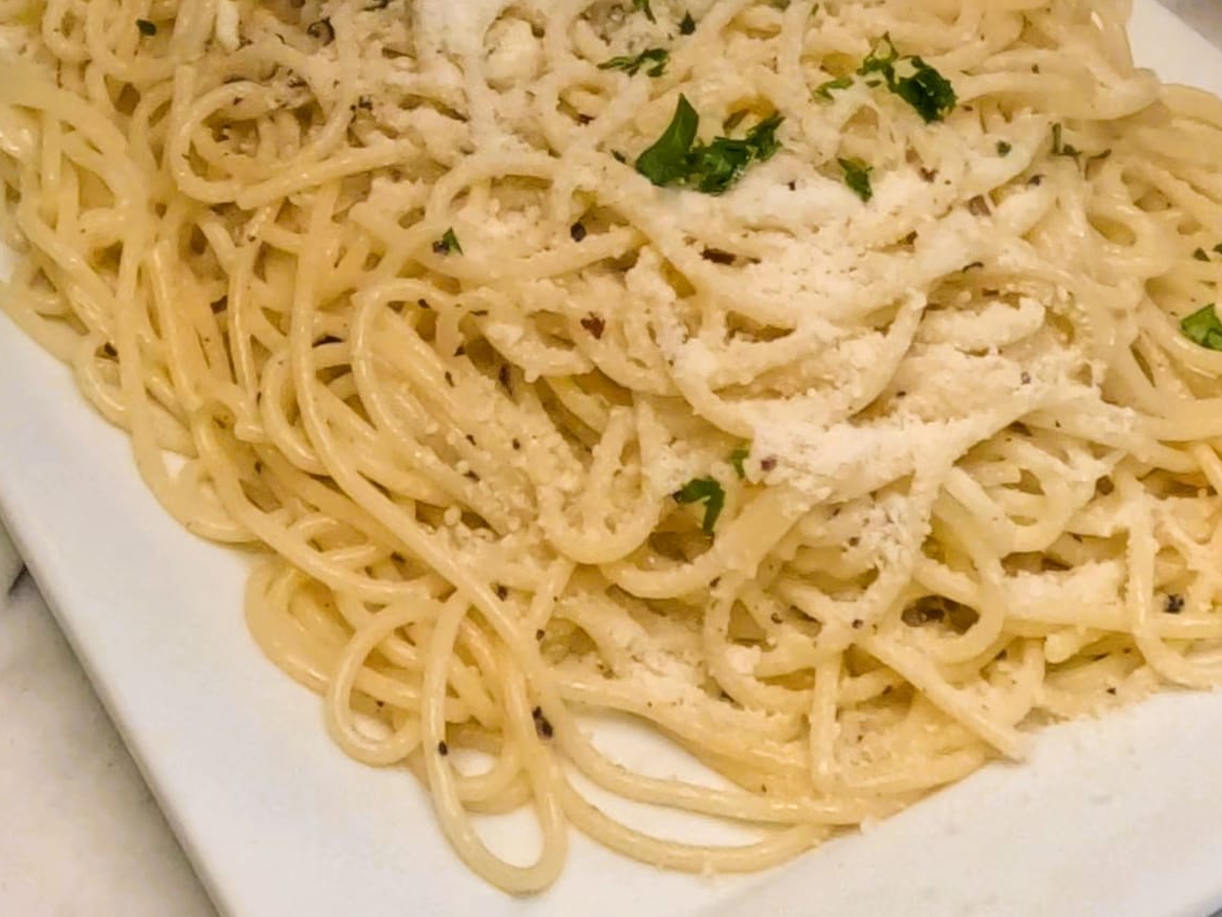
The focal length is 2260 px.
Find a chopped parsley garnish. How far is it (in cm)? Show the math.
Location: (704, 155)
Edge pixels: (635, 162), (776, 142)
Apparent span = √((776 − 635)² + (162 − 142)²) = 142 px
Real span ≈ 2.6 cm
Depth = focal length × real span / apparent span = 2260 × 2.6 / 142 = 41.4 cm
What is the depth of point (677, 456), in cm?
40.4
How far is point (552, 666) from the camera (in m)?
0.404
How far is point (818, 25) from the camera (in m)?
0.442
